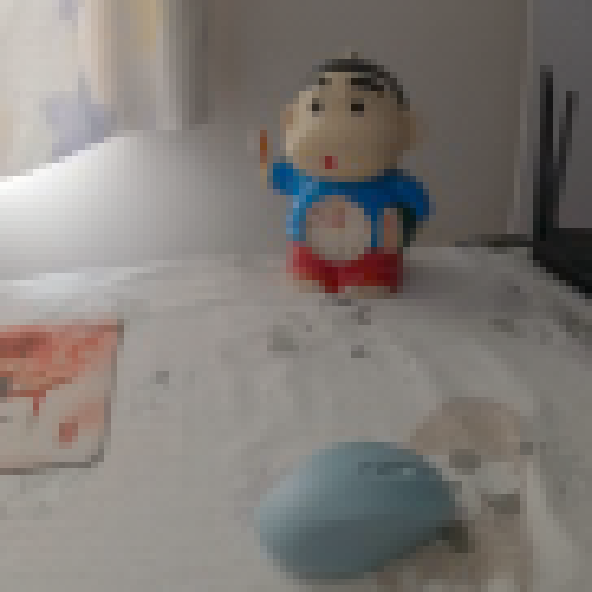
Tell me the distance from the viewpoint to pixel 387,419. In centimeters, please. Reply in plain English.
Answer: The range from the camera to pixel 387,419 is 36.1 centimeters.
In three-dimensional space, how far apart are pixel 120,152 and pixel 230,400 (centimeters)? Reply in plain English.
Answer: Pixel 230,400 lies at a distance from pixel 120,152 of about 54.3 centimeters.
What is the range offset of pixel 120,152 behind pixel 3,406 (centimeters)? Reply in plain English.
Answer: The depth of pixel 120,152 exceeds that of pixel 3,406 by 41.5 centimeters.
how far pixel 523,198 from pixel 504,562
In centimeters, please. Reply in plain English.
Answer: Pixel 504,562 lies at a distance from pixel 523,198 of about 68.4 centimeters.
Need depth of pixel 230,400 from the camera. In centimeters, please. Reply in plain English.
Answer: From the lens, pixel 230,400 is about 38.2 centimeters away.
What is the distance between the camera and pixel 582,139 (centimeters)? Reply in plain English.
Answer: Pixel 582,139 sits 77.3 centimeters from the camera.
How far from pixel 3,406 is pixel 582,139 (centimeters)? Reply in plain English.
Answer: The segment joining pixel 582,139 and pixel 3,406 has a length of 82.7 centimeters.
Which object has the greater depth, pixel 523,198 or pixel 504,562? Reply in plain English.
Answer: In terms of distance to the camera, between pixel 523,198 and pixel 504,562 the larger belongs to pixel 523,198.
